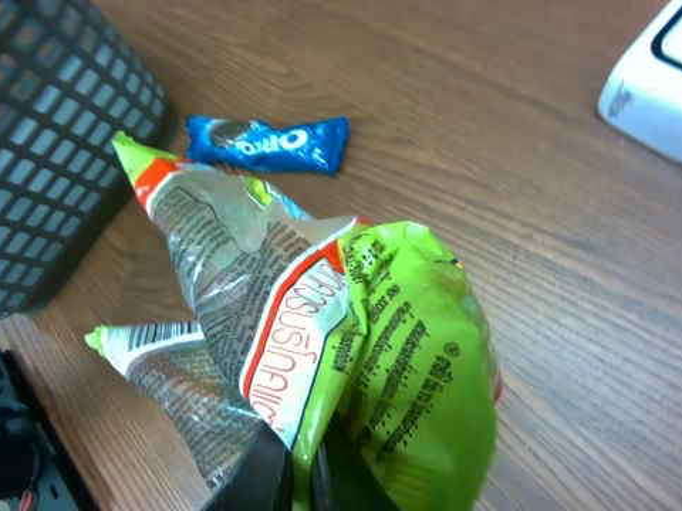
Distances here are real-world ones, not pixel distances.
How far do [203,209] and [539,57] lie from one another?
16.83 inches

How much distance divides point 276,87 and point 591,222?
13.97 inches

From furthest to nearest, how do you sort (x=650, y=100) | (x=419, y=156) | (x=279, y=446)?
(x=419, y=156)
(x=650, y=100)
(x=279, y=446)

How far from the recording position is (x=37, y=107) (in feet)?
1.299

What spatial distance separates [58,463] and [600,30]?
673 millimetres

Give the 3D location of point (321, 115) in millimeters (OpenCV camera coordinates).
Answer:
(-22, -152, 499)

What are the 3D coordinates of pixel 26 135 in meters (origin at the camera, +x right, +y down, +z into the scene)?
(-0.292, -0.112, 0.401)

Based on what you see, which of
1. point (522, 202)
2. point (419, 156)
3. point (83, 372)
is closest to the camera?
point (522, 202)

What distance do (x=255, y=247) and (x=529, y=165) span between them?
1.193 ft

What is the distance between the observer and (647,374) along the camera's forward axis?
1.132 feet

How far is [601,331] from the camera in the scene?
0.361 m

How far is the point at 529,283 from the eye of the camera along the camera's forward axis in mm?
386

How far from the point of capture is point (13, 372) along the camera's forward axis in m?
0.525

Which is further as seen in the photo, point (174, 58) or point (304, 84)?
point (174, 58)

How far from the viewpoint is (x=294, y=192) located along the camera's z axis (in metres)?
0.482

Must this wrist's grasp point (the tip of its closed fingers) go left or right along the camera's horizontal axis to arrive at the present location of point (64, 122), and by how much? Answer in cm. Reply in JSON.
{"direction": "left", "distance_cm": 26.1}

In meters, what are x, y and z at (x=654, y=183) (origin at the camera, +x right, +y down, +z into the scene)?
(0.243, -0.056, 0.379)

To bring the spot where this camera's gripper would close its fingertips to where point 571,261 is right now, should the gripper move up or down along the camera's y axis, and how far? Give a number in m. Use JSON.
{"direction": "up", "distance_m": 0.029}

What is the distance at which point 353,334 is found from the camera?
9.2 cm

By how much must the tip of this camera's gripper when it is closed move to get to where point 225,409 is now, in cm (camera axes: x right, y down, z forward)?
(-2.3, 0.7, 2.8)

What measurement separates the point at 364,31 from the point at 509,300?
0.331m

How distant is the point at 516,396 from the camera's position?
0.366m

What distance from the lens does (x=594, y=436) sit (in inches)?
13.52

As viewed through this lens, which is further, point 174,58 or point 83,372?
point 174,58

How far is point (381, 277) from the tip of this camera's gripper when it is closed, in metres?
0.035

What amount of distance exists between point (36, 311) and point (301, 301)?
1.957 ft

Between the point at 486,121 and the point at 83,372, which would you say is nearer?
the point at 486,121
